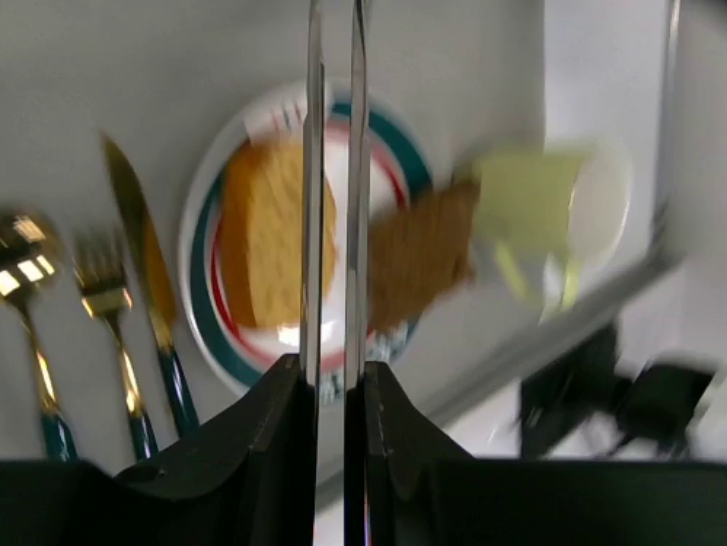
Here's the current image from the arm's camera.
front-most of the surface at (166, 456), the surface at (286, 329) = The surface at (166, 456).
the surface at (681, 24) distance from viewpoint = 68.3 centimeters.
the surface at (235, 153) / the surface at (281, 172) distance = 2.7 centimeters.
